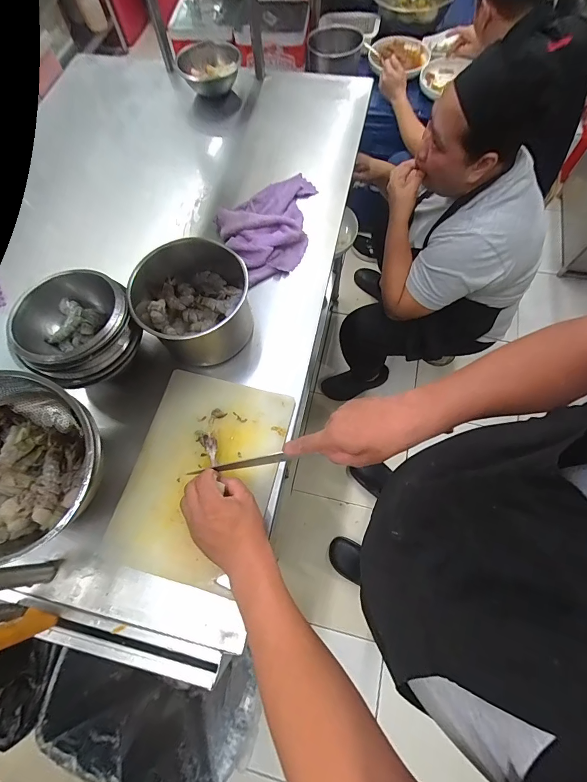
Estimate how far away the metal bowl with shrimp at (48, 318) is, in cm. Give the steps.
Endpoints: (8, 317), (129, 317)
Physical span ≈ 17.1 cm
Span in the image = 129 − 8 = 121 px
Focal length ≈ 350 px
Distance = focal length × physical span ÷ span in the image = 350 × 17.1 ÷ 121 = 49.5 cm
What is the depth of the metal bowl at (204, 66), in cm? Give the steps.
Endpoints: (176, 64), (240, 64)
Physical span ≈ 14.8 cm
Span in the image = 240 − 176 = 64 px
Distance = focal length × physical span ÷ span in the image = 350 × 14.8 ÷ 64 = 80.9 cm
